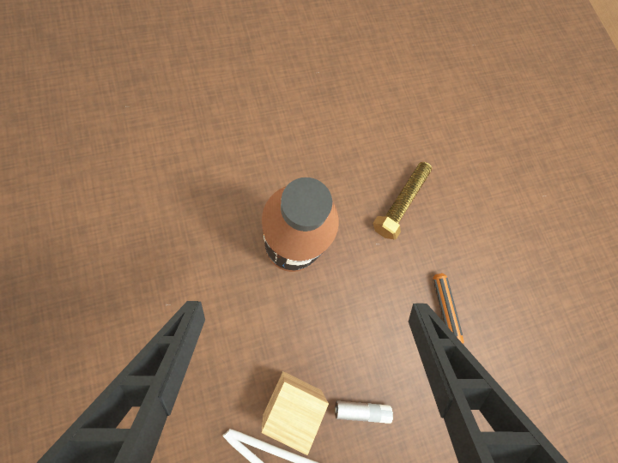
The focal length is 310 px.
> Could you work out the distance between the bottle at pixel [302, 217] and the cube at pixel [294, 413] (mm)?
165 millimeters
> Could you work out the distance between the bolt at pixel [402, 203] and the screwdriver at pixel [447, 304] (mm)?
109 millimeters
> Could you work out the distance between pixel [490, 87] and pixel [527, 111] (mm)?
55 millimeters
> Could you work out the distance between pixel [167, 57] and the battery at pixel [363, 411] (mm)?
417 millimeters
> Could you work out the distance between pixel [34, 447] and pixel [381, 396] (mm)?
295 millimeters
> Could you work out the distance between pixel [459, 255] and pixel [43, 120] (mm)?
454 millimeters
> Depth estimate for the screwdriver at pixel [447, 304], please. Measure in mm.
301 millimeters
